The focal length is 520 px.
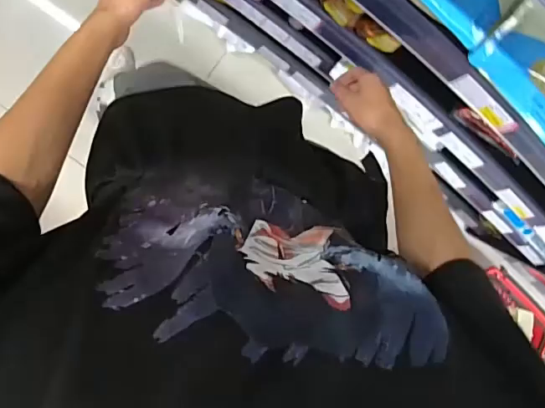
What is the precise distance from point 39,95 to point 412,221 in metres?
0.403

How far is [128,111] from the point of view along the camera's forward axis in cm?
55.5

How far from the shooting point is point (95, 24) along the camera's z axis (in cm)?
48.0

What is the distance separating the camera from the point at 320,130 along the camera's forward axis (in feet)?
4.800

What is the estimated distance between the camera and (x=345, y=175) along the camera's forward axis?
1.886ft

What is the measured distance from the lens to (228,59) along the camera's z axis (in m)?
1.375

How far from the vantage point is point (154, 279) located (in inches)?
10.41

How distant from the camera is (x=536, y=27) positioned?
1.538 ft

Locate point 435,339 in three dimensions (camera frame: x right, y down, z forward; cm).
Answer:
(10.0, 8.3, 29.4)

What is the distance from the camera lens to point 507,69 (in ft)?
1.665

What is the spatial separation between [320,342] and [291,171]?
25.6cm

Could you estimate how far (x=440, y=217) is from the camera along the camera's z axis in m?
0.527

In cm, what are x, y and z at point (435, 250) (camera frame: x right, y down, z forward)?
(16.6, 5.0, 50.4)

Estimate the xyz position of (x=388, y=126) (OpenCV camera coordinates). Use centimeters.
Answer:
(14.2, -9.0, 61.0)
